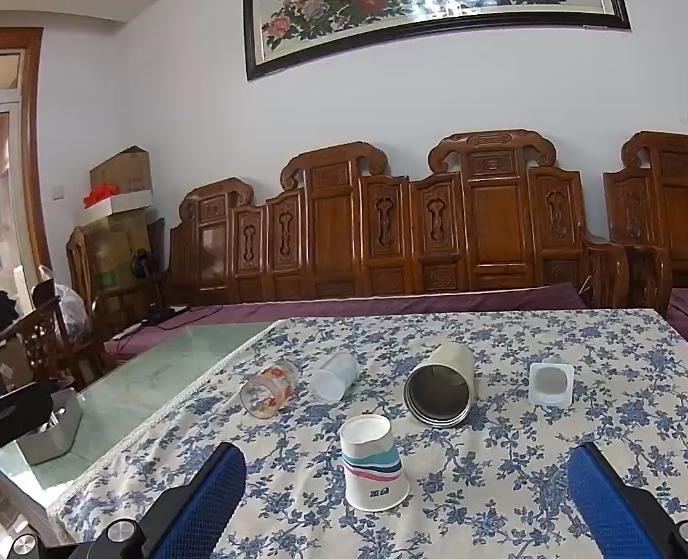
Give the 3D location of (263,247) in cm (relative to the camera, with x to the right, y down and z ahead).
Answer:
(-40.3, -16.4, 195.6)

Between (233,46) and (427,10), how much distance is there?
1059 mm

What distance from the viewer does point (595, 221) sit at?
1.395 meters

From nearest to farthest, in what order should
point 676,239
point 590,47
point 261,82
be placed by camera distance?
point 676,239
point 590,47
point 261,82

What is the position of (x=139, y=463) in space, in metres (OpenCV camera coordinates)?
(-0.321, 0.258, 0.496)

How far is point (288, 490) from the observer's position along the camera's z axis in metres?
0.418

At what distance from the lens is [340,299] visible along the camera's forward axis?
172.2 centimetres

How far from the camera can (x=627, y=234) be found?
4.204 ft

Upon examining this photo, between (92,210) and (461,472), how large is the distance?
7.769ft

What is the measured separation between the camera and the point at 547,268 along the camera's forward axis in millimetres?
1406

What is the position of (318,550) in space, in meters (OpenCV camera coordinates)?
(-0.034, 0.257, 0.319)

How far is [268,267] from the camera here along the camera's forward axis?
193.7 centimetres

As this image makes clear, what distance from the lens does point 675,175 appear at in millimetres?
1169

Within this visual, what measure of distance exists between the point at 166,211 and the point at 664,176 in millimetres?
2607

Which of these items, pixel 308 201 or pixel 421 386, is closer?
pixel 421 386

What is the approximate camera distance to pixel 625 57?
1199 mm

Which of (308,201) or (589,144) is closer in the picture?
(589,144)

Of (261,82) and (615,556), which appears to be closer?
(615,556)

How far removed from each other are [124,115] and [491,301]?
2.621 metres

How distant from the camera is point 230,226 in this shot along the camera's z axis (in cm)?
204.0

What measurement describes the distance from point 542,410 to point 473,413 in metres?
0.100

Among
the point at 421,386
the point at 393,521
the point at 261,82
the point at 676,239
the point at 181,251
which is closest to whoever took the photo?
the point at 393,521

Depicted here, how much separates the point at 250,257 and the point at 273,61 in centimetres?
102.4
